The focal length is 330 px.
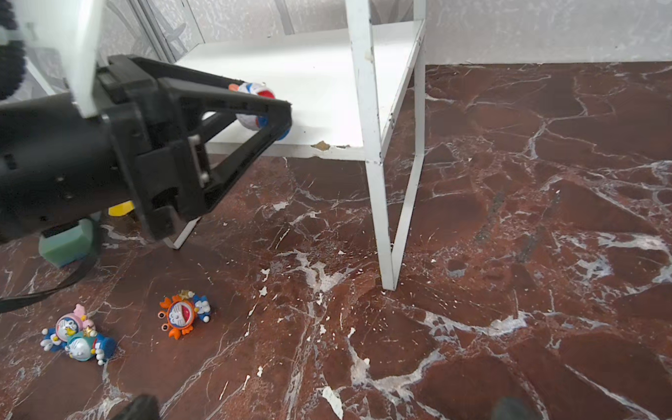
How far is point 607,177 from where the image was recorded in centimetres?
38.2

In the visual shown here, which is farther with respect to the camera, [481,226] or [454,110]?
[454,110]

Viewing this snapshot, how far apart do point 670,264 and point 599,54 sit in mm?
391

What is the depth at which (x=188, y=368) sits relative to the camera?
1.048 ft

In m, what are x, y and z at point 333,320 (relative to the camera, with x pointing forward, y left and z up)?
(0.326, 0.004, -0.102)

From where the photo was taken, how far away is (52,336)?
1.151 feet

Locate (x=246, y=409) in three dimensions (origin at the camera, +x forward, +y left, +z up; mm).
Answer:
(285, 79, -163)

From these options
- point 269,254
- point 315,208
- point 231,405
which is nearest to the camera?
point 231,405

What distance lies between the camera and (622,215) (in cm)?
34.7

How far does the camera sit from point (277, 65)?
345 mm

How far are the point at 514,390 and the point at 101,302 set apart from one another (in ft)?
1.470

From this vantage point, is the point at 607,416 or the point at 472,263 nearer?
the point at 607,416

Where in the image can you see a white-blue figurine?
[253, 92]

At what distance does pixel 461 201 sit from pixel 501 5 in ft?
1.196

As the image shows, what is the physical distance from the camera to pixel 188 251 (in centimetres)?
42.6

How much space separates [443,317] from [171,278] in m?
0.314

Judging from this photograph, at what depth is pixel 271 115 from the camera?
0.202m

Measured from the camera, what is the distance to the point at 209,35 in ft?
2.700
